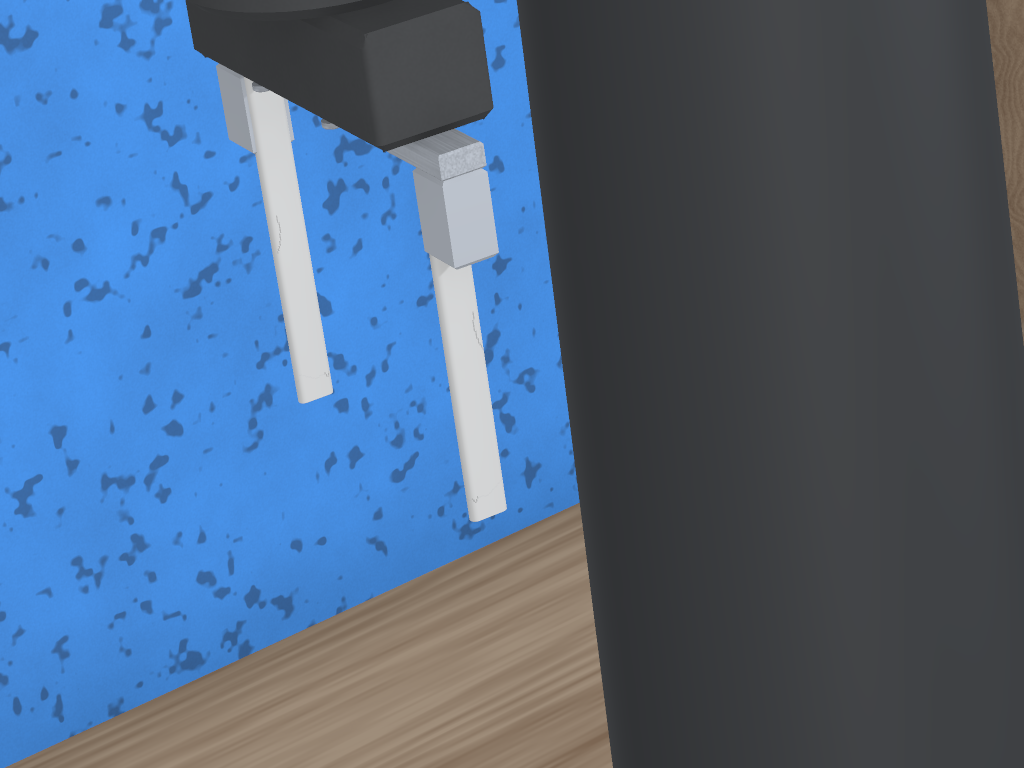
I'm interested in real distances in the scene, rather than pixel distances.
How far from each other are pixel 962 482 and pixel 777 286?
2.8 cm

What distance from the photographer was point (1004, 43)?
3.981ft

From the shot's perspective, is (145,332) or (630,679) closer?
(630,679)

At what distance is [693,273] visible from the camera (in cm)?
33.0

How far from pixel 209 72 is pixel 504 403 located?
176mm

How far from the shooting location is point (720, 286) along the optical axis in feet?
1.08

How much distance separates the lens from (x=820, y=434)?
1.081 feet

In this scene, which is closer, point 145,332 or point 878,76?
point 878,76

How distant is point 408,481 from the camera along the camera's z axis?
1073 mm

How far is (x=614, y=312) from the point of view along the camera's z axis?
33.7 cm

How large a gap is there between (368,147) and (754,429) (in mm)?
705

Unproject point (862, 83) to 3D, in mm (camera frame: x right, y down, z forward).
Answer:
(35, -30, 326)

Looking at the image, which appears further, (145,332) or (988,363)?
(145,332)

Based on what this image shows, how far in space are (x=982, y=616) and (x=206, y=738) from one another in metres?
0.68

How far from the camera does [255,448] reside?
1.02 meters

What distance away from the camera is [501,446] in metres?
1.10

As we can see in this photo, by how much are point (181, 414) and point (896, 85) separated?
2.259 ft

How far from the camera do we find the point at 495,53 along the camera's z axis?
1.05 m

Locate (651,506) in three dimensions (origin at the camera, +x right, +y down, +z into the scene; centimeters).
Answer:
(1.4, 1.3, 33.8)

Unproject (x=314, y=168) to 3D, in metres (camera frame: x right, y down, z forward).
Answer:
(-0.061, -0.066, 1.014)
